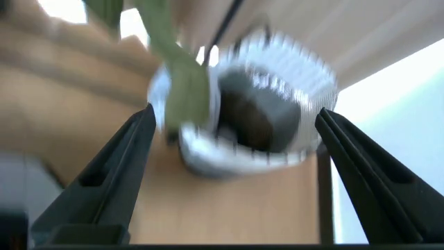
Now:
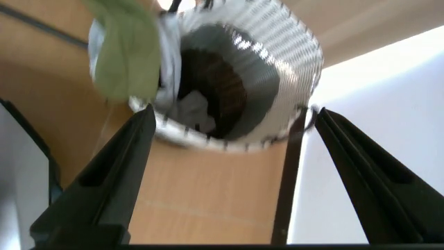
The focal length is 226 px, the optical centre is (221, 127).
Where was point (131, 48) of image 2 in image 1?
[190, 88]
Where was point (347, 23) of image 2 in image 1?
[351, 53]
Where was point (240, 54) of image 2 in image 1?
[261, 92]
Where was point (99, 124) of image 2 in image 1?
[145, 166]
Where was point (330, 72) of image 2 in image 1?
[345, 98]
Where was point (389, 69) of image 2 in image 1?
[399, 86]
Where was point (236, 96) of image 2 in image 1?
[262, 129]
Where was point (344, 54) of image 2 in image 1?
[354, 80]
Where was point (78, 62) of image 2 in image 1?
[126, 115]
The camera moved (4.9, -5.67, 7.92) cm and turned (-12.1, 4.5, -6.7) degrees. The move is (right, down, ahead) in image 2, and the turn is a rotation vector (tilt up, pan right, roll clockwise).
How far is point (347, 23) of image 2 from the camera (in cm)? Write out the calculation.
Same point in image 1: (351, 53)
Lens distortion: small
With the camera's turn undone = (351, 53) rotated by (12.1, -4.5, 6.7) degrees = (349, 16)
Parallax in y = 16 − 23 = -7 px, too small to triangulate
Estimated depth ≈ 78.1 cm
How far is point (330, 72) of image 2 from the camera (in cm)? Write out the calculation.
Same point in image 1: (345, 98)
Lens distortion: small
With the camera's turn undone = (345, 98) rotated by (12.1, -4.5, 6.7) degrees = (333, 64)
Parallax in y = 64 − 72 = -8 px, too small to triangulate
Estimated depth ≈ 102.2 cm
